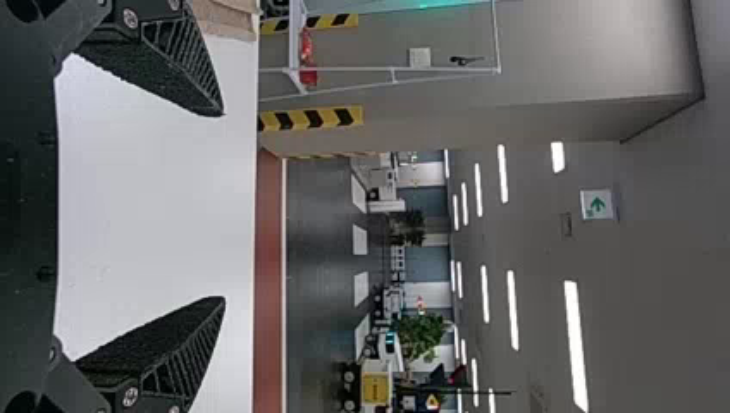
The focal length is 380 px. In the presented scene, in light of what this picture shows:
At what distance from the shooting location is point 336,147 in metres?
2.82

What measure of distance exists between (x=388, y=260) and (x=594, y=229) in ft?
26.34

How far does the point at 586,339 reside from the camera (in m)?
3.60

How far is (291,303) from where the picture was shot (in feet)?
10.89

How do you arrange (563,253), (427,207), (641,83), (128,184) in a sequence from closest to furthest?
(128,184) → (641,83) → (563,253) → (427,207)

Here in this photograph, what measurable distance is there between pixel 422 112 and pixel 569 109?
0.88 m

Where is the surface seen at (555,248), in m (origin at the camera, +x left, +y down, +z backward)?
(-2.144, 0.508, -4.320)

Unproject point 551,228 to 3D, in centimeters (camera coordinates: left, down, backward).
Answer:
(-215.0, 27.4, -441.6)

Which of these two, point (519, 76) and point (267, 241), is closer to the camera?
point (519, 76)

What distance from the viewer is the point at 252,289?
61.0 centimetres

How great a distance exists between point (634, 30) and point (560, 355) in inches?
139.39

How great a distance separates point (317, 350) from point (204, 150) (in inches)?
157.88

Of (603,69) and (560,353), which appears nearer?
(603,69)

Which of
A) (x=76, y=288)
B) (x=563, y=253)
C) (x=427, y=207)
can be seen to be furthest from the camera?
(x=427, y=207)

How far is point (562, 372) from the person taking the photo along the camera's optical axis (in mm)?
4250

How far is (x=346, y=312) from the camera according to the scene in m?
5.93

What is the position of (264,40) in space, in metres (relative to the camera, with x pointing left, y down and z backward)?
(0.684, -1.061, -2.397)

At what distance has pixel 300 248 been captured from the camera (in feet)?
12.02

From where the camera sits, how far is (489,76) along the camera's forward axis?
2194 mm

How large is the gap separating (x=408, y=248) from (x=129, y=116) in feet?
36.01

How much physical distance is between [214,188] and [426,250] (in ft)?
35.40

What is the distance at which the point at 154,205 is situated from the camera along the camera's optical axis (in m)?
0.39
